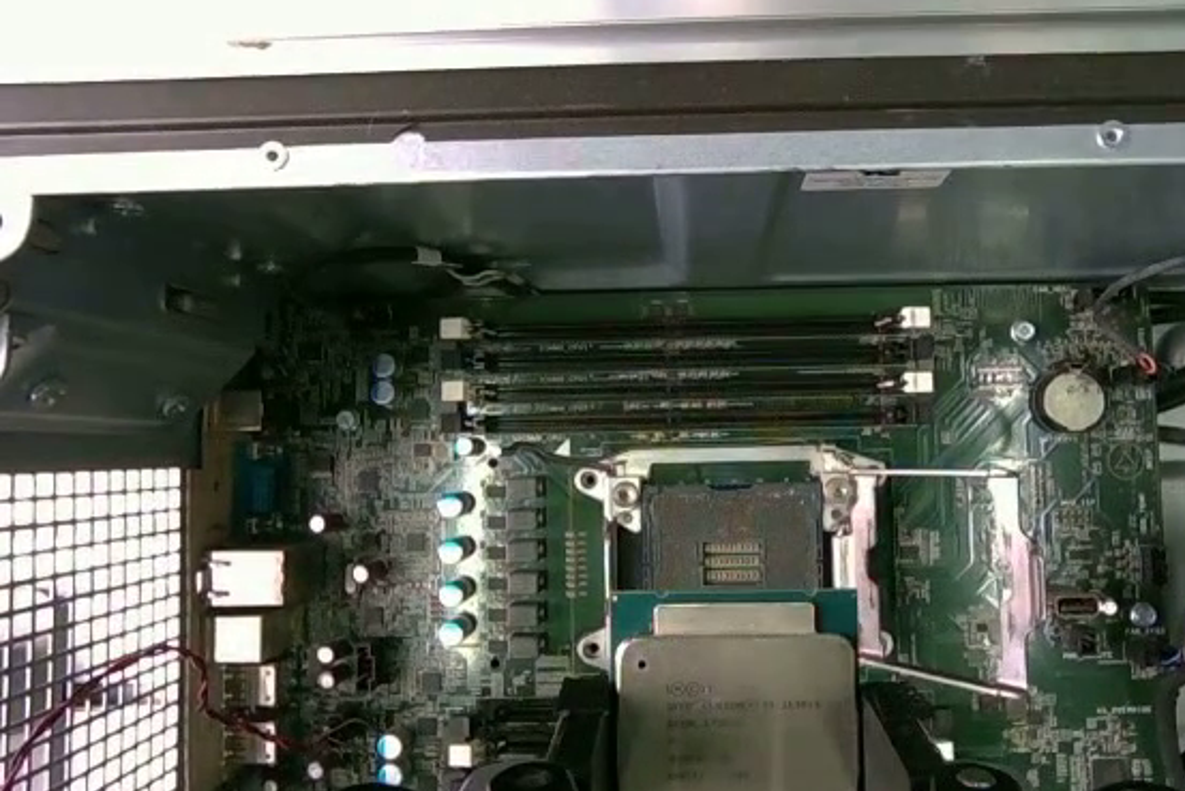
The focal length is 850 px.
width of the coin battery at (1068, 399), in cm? 2.3 cm
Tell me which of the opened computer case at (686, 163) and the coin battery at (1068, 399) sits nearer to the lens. the opened computer case
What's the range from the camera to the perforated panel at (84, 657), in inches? 8.2 in
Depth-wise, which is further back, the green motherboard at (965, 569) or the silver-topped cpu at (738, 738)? the green motherboard
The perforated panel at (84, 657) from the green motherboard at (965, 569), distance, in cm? 25.2 cm
